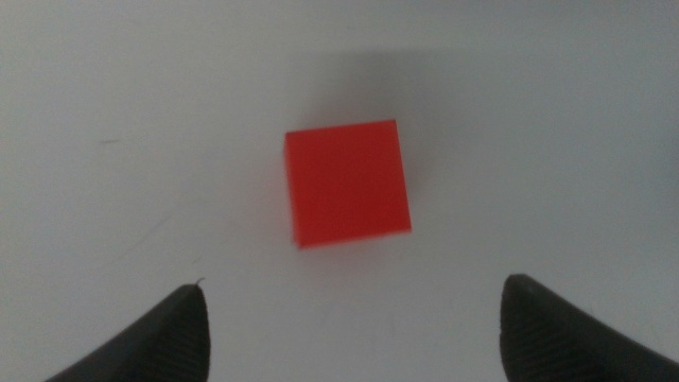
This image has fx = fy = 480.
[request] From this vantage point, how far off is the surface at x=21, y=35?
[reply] 24.4 cm
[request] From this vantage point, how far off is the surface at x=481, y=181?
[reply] 27.1 cm
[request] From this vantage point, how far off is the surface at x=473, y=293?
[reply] 26.5 cm
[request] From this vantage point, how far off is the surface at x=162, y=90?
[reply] 25.1 cm
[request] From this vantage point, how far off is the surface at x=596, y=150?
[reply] 28.2 cm
